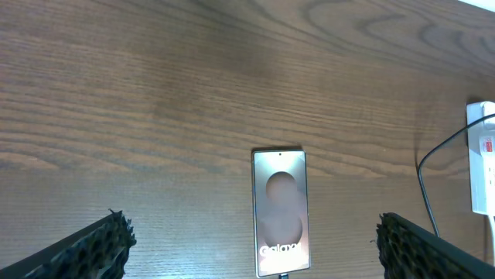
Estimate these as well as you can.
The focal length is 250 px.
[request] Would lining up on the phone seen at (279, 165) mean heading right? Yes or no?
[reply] Yes.
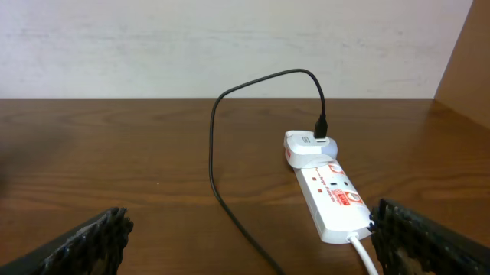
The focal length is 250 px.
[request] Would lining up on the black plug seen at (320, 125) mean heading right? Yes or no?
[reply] Yes.
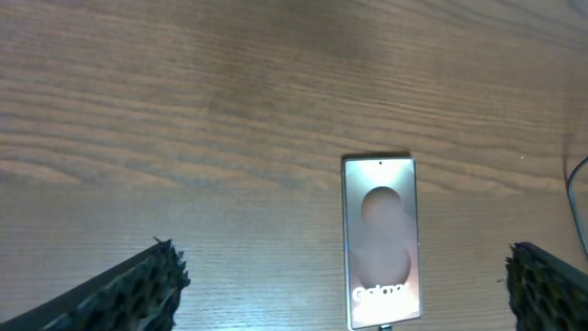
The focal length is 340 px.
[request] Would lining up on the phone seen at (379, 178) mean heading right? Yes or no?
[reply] Yes.
